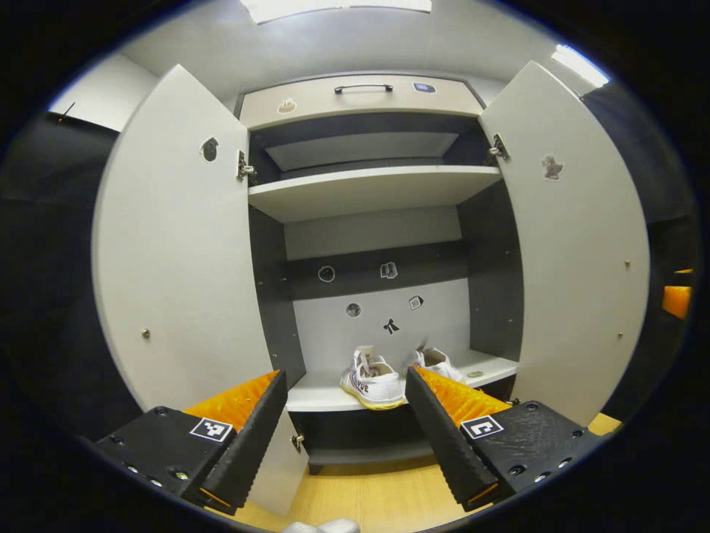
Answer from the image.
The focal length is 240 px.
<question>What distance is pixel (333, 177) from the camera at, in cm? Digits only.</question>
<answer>36.3</answer>
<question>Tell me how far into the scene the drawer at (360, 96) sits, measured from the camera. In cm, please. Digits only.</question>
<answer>34.3</answer>
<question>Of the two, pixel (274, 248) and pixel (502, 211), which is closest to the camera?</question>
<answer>pixel (502, 211)</answer>
